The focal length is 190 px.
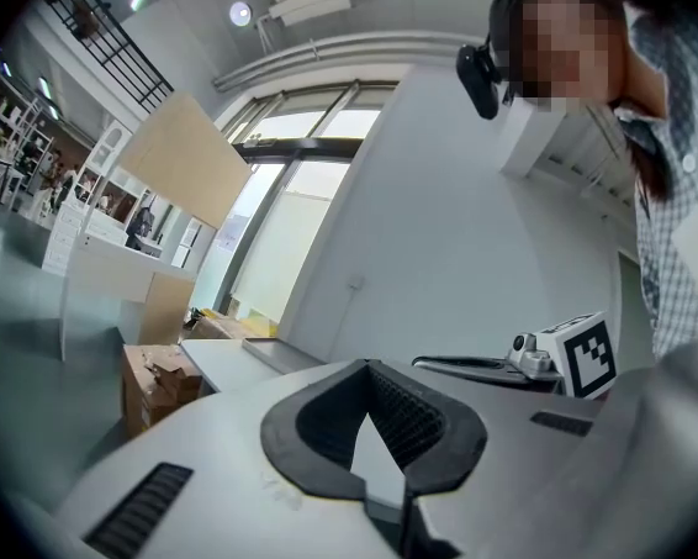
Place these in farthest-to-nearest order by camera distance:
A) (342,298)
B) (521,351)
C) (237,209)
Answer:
(237,209) → (342,298) → (521,351)

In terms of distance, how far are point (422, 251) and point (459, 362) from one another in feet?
3.12

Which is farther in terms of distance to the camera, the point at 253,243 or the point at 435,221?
the point at 253,243

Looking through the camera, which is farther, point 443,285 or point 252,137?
point 252,137

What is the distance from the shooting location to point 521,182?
3.092ft

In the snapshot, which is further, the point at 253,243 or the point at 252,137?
the point at 252,137

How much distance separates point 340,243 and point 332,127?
195.1 centimetres

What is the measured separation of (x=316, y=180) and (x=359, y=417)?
2.09 m

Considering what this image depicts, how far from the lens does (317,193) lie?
1763 mm

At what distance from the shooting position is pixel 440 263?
1.00 meters

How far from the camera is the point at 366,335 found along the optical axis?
3.334 feet

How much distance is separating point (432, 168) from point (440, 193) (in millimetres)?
233

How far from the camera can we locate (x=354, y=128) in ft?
6.25

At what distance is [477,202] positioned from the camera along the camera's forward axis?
100.5 cm

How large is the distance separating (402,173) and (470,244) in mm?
694

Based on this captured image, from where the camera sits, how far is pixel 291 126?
2250 mm

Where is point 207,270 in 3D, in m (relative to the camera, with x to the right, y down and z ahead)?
(-1.648, -0.087, 1.905)

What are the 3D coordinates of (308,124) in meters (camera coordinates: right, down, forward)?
(-0.603, -2.202, 2.151)

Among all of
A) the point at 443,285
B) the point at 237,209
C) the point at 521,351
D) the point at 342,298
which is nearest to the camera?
the point at 521,351

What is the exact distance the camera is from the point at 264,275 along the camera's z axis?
170.3 cm

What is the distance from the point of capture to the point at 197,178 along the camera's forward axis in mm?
1061

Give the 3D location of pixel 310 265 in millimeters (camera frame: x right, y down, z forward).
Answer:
(-249, -86, 1182)

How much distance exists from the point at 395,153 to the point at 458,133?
60.8 cm
